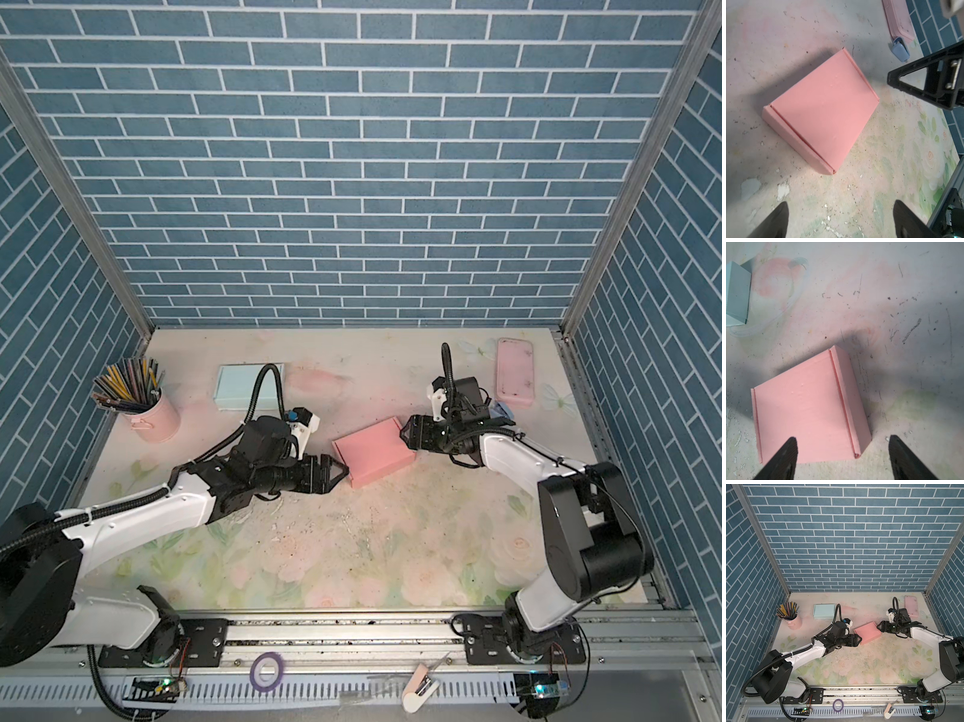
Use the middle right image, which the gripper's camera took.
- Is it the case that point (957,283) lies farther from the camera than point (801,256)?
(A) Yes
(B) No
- (B)
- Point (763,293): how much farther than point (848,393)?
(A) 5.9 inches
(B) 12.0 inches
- (A)
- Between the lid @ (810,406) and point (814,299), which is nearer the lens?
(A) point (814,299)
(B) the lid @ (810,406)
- (B)
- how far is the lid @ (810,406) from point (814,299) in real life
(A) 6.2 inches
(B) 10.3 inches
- (A)
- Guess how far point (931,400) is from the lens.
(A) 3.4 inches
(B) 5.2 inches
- (B)
